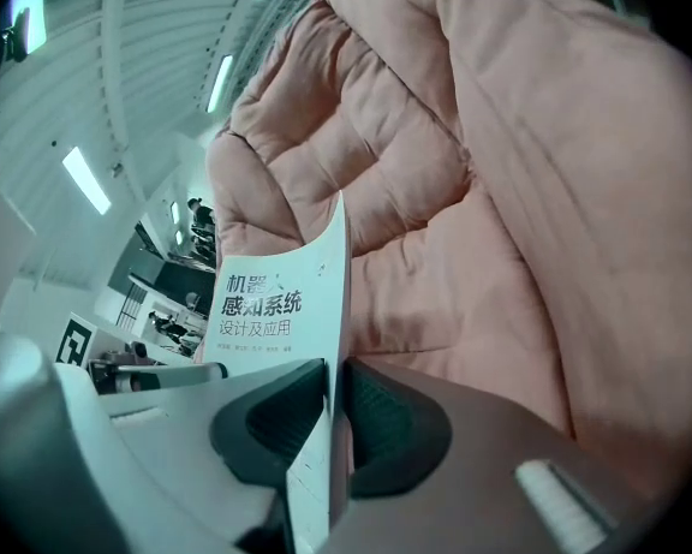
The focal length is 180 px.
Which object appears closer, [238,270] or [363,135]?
[238,270]

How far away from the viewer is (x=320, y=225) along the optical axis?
36.6cm

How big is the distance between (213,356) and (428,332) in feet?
0.810

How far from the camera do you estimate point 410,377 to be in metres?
0.081

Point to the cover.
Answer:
(274, 301)

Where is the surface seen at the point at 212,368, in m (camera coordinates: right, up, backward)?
(-0.111, -0.078, -0.121)

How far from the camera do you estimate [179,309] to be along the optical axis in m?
4.007

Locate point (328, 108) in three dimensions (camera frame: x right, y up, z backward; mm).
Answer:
(-29, 321, -268)

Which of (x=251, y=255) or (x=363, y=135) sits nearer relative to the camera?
(x=363, y=135)

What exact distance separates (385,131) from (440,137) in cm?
8.6

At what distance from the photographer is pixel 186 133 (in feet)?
7.456

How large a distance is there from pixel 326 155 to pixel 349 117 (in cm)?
8.4

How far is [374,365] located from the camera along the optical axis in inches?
3.73

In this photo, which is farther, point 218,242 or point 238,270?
point 218,242

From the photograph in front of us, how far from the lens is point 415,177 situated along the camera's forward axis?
0.802ft

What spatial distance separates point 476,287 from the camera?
181 mm

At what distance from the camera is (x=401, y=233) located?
31.9cm

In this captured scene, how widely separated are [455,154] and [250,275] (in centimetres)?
30.1
